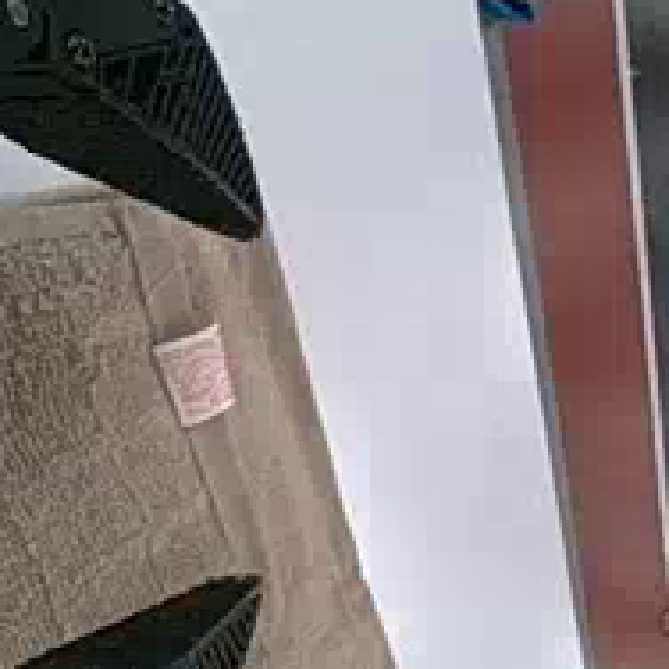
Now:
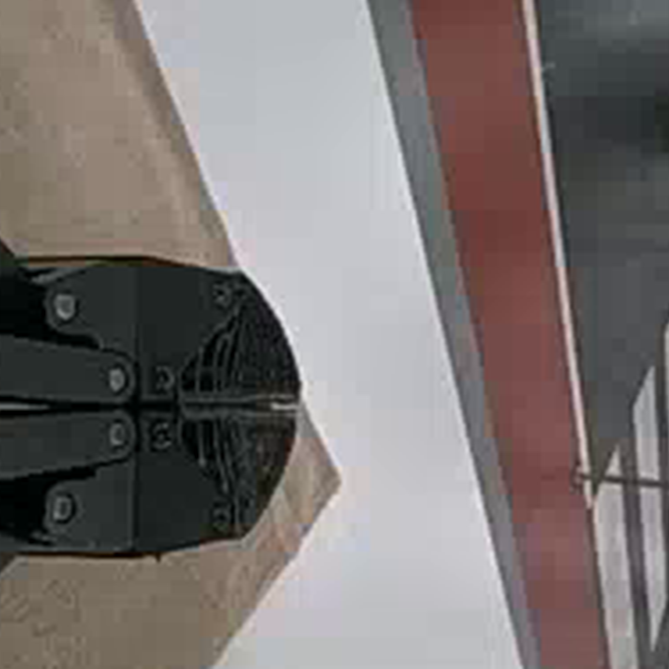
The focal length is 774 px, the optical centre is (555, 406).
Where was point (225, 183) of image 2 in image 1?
[343, 452]
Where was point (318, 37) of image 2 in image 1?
[458, 264]
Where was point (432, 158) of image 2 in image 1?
[534, 302]
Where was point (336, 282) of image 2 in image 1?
[457, 539]
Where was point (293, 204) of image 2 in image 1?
[417, 459]
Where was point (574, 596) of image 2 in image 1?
out of view
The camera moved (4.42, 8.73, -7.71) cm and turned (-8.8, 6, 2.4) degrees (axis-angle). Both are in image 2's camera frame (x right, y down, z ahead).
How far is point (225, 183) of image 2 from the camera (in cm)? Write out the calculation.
In image 1: (343, 452)
Lens distortion: small
Corrected for the turn = (343, 452) rotated by (8.8, -6, -2.4) degrees = (252, 343)
Parallax in y = 343 - 183 = 160 px
Pixels from centre = 343 - 406 = -63 px
Depth = (focal length * move down - pixels from centre * move ahead) / parallax = (774 * 8.73 - (-63) * (-7.71)) / 160 = (6757.02 - 485.73) / 160 = 6271.29 / 160 = 39.2 cm
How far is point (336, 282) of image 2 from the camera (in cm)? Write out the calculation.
In image 1: (457, 539)
Lens distortion: small
Corrected for the turn = (457, 539) rotated by (8.8, -6, -2.4) degrees = (378, 426)
Parallax in y = 426 - 282 = 144 px
Pixels from centre = 426 - 406 = 20 px
Depth = (focal length * move down - pixels from centre * move ahead) / parallax = (774 * 8.73 - 20 * (-7.71)) / 144 = (6757.02 - (-154.2)) / 144 = 6911.22 / 144 = 48.0 cm
